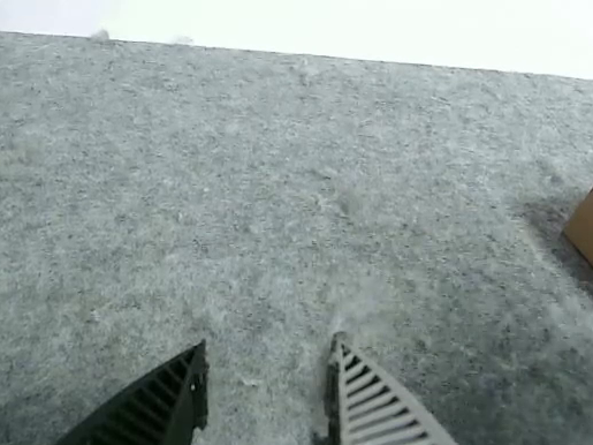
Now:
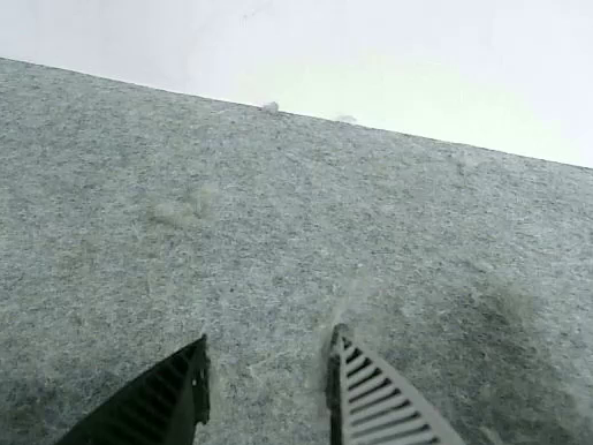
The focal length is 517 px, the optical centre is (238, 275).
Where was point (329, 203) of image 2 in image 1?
[171, 131]
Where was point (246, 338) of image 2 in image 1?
[91, 284]
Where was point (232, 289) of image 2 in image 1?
[71, 236]
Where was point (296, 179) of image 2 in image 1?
[134, 110]
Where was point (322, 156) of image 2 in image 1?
[161, 82]
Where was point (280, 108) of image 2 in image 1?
[111, 36]
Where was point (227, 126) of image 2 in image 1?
[52, 61]
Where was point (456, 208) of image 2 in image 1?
[300, 119]
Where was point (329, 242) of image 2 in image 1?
[174, 171]
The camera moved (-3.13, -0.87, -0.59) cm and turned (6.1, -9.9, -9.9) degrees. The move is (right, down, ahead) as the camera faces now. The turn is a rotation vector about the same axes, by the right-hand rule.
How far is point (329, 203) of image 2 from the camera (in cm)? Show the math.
Same point in image 1: (171, 131)
Lens distortion: small
Corrected for the turn = (171, 131) rotated by (-6.1, 9.9, 9.9) degrees = (281, 188)
Shift in x = 281 - 329 = -48 px
Pixels from centre = 281 - 238 = 43 px
Depth = (focal length * move right - pixels from centre * move ahead) / shift = (517 * (-3.13) - 43 * (-0.59)) / (-48) = (-1618.21 - (-25.37)) / (-48) = -1592.84 / (-48) = 33.2 cm
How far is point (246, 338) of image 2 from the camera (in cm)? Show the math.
Same point in image 1: (91, 284)
Lens distortion: small
Corrected for the turn = (91, 284) rotated by (-6.1, 9.9, 9.9) degrees = (179, 321)
Shift in x = 179 - 246 = -67 px
Pixels from centre = 179 - 238 = -59 px
Depth = (focal length * move right - pixels from centre * move ahead) / shift = (517 * (-3.13) - (-59) * (-0.59)) / (-67) = (-1618.21 - 34.81) / (-67) = -1653.02 / (-67) = 24.7 cm
